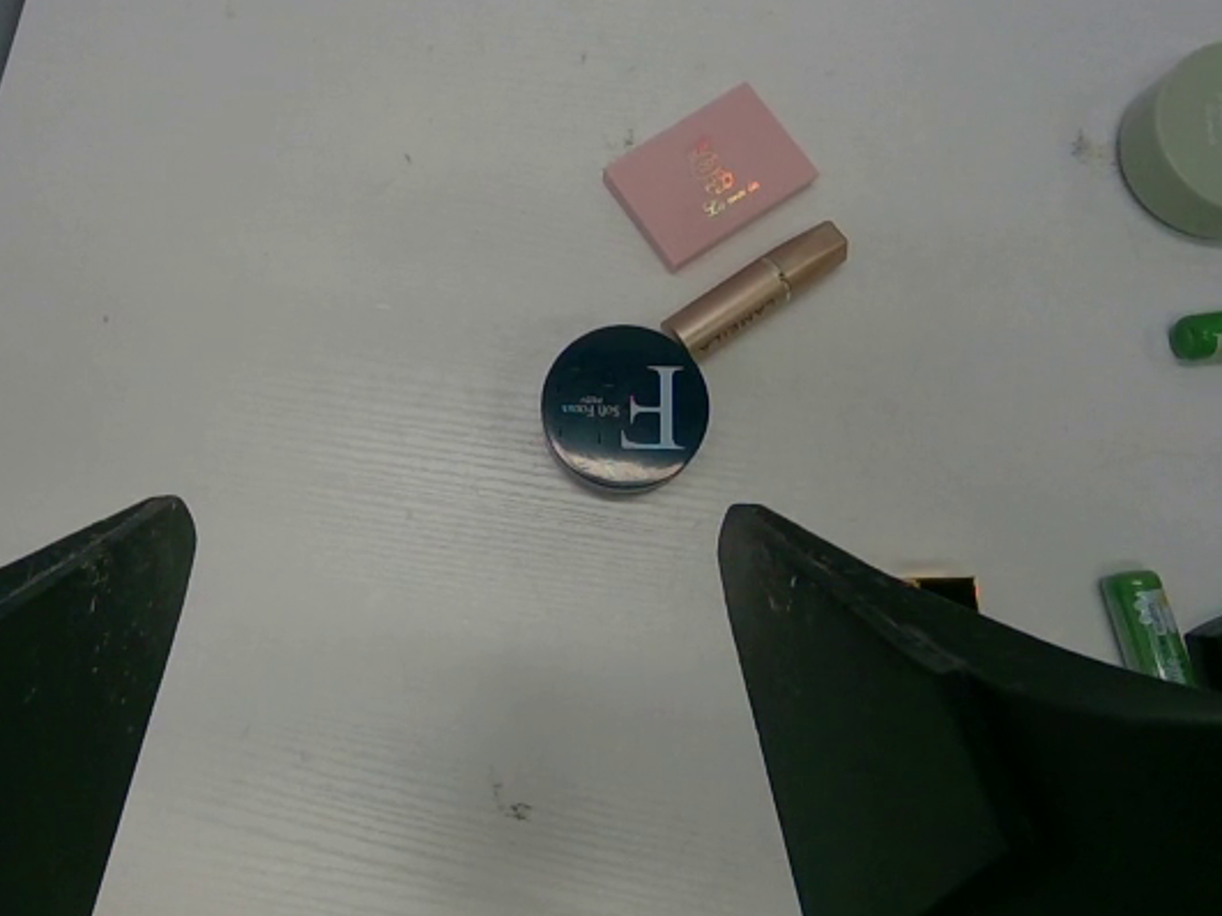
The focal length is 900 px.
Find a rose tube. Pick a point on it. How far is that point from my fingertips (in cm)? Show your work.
Where the fingertips would meet: pixel (454, 519), depth ≈ 14.9 cm
Rose tube: pixel (753, 286), depth ≈ 35.2 cm
Forward = object depth - fingertip depth = 35.2 - 14.9 = 20.3 cm
Right of the fingertips ≈ 11.0 cm
Down from the fingertips ≈ -6.8 cm
Straight-line distance = √(forward² + right² + down²) = √(20.3² + 11.0² + (-6.8)²) = 24.1 cm
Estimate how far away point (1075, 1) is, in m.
0.386
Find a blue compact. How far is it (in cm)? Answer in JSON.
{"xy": [624, 410], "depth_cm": 33.7}
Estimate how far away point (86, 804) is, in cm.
11.2
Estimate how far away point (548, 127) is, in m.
0.388
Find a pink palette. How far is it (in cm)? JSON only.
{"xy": [712, 176], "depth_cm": 37.2}
